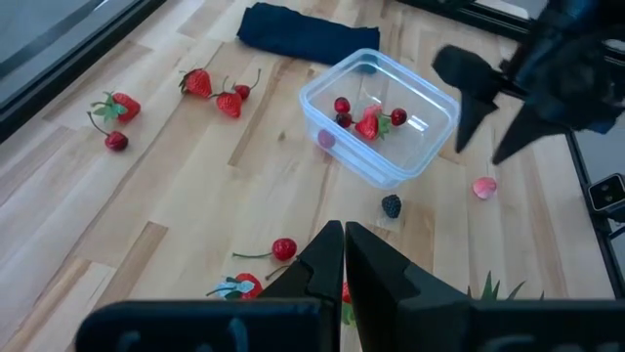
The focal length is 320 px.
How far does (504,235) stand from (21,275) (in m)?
0.490

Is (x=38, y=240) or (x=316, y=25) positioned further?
(x=316, y=25)

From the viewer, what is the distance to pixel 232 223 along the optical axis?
0.326 metres

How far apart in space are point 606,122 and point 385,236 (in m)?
0.213

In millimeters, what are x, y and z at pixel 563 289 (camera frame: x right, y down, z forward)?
(279, 124, 350)

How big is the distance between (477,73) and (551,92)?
0.199 feet

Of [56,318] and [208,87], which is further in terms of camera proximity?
[208,87]

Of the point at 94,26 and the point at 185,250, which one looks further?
the point at 94,26

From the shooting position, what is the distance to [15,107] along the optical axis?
0.344 m

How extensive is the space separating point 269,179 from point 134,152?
0.152 m

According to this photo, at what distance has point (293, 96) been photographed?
1.411ft

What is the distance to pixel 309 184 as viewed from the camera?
1.195ft

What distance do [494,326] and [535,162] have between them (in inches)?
19.87

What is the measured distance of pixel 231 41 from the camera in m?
0.465

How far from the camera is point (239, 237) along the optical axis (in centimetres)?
32.0

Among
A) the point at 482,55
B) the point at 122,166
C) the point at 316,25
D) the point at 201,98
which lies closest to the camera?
the point at 122,166

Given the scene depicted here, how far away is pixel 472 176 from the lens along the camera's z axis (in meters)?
0.410

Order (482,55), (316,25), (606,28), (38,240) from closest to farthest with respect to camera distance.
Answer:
(606,28)
(38,240)
(316,25)
(482,55)

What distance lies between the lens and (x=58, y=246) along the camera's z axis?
0.940 feet

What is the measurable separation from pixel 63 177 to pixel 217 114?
172mm

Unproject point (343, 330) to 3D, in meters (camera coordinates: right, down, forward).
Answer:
(0.026, 0.140, 0.292)

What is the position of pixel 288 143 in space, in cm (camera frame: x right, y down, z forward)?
(-3.3, -4.4, 38.8)

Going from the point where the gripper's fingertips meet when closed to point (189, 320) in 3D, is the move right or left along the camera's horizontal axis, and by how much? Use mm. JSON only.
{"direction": "left", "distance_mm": 24}

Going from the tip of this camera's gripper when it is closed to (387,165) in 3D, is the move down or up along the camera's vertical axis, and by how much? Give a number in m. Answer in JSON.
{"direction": "up", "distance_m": 0.033}

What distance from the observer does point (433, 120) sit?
0.448 metres

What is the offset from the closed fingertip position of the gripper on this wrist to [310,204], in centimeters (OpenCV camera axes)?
(-1.6, 0.9, 24.2)

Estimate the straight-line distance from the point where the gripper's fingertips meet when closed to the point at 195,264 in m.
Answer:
0.235
